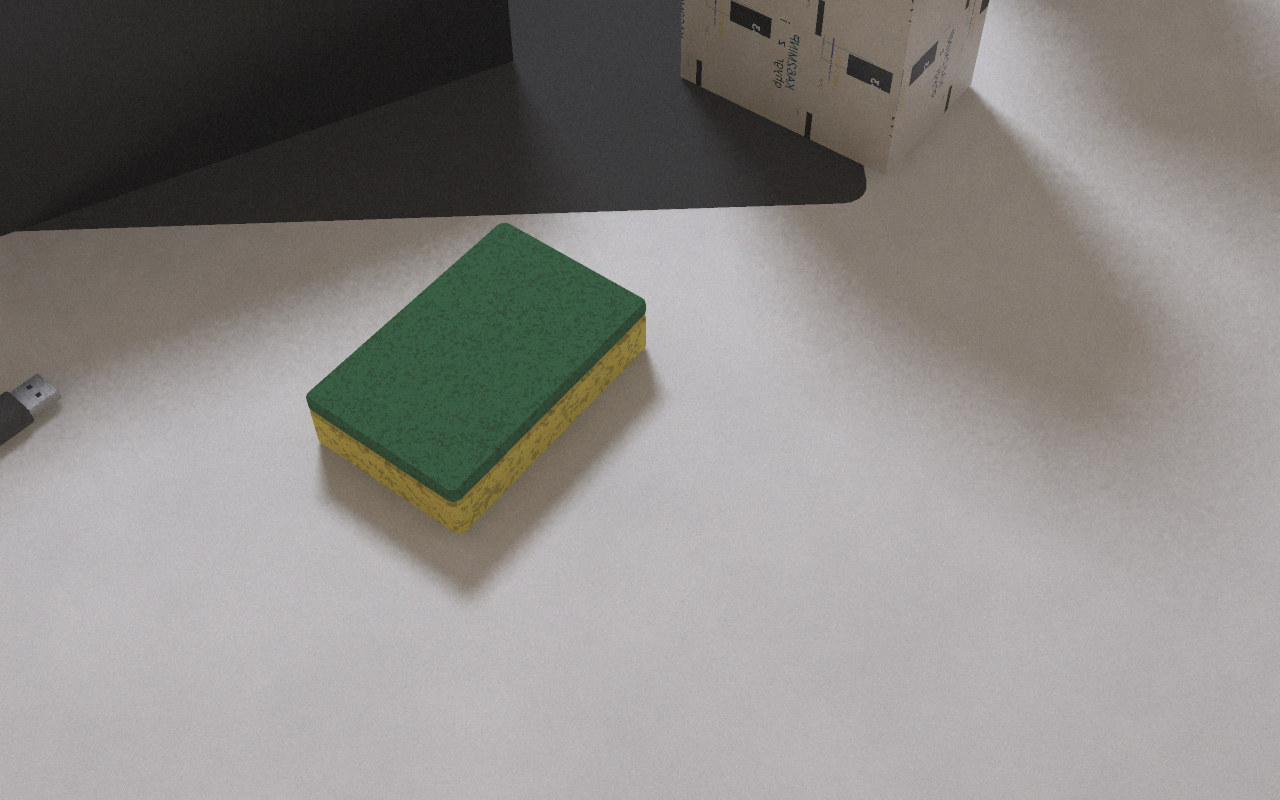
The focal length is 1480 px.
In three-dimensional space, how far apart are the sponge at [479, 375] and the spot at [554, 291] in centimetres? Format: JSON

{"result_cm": 4.4}

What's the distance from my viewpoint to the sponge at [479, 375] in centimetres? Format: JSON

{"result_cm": 49.0}

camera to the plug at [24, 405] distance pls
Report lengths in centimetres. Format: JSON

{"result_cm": 50.7}

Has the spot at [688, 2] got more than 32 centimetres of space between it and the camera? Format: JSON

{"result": true}

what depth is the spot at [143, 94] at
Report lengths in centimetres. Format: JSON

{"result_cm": 55.2}

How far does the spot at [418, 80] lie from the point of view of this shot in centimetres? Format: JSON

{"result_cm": 61.0}

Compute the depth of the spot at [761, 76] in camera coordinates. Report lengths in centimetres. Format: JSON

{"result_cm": 58.9}

